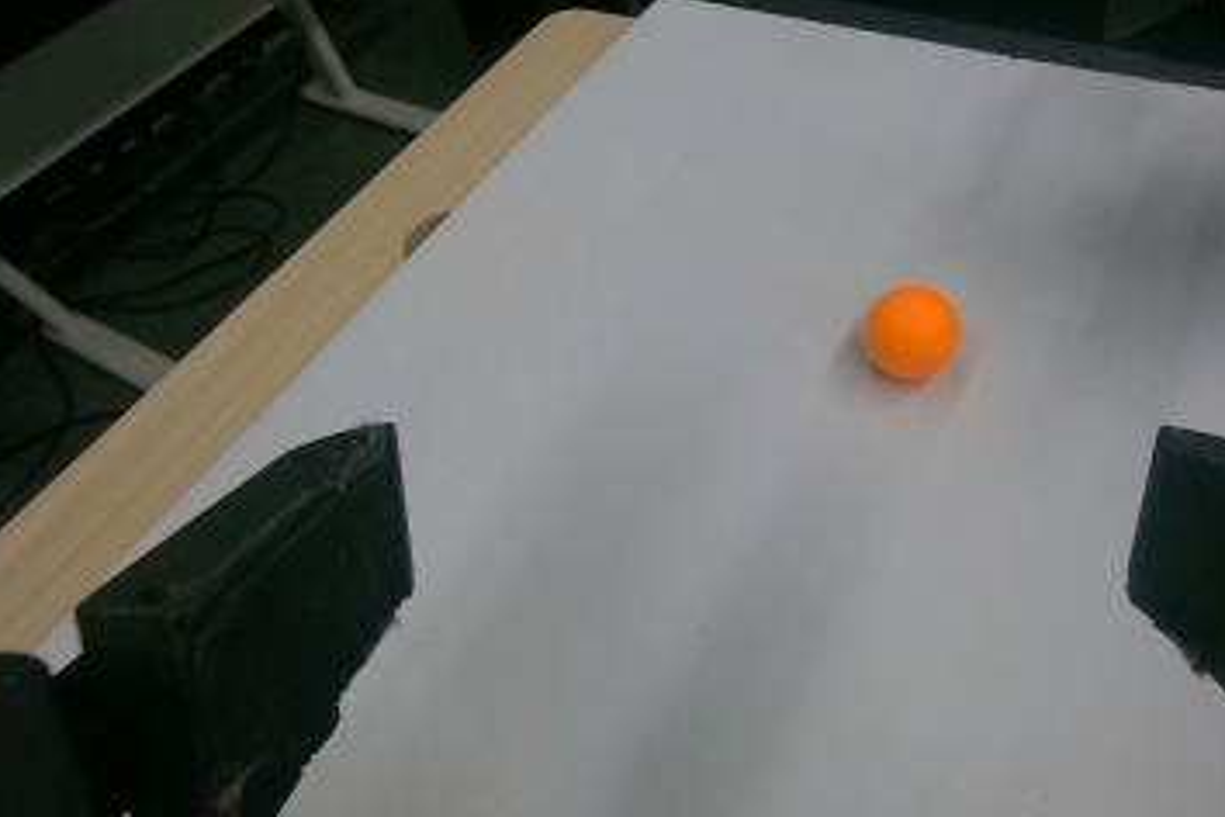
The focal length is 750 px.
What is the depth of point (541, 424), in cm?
34.1
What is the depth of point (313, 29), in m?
1.547
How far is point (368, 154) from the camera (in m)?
1.580
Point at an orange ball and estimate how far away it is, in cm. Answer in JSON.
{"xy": [915, 330], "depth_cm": 30.6}
